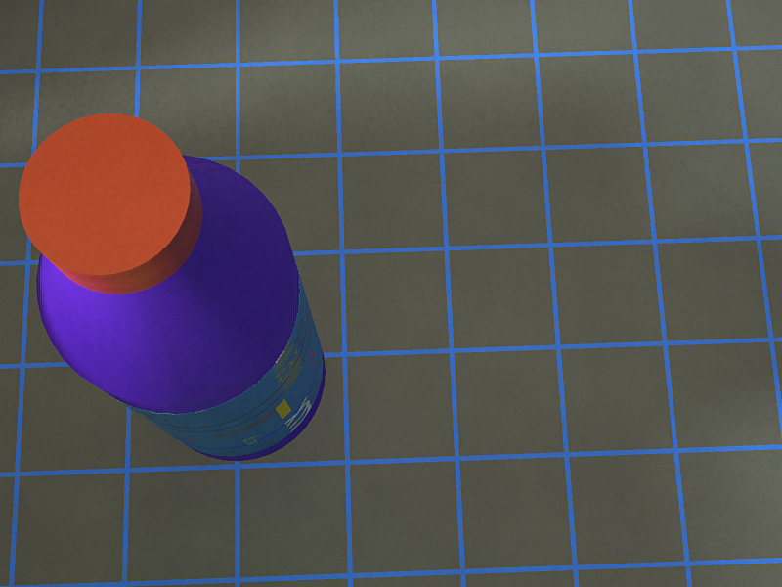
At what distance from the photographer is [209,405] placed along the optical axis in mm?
247

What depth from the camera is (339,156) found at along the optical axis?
376mm

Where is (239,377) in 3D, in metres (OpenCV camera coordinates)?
(-0.033, 0.018, 0.236)

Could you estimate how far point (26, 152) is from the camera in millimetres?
377

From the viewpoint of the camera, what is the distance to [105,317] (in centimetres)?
21.1

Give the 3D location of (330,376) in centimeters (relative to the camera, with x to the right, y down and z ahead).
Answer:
(-2.0, 2.7, 35.7)

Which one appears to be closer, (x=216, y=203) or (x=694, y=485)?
(x=216, y=203)

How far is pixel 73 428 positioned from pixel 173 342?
0.151 m

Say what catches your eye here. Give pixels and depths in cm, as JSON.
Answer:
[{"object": "bottle", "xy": [171, 287], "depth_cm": 20.7}]

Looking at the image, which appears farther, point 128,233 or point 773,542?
point 773,542

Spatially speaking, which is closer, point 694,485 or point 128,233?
point 128,233

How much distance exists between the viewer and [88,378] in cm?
23.3

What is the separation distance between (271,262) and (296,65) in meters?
0.171

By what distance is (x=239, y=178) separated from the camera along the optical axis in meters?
0.242

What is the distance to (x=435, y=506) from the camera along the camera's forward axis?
346 millimetres

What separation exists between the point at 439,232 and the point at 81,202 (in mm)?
194

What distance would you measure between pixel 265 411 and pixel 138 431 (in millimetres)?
85

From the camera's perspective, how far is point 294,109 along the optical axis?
381 mm
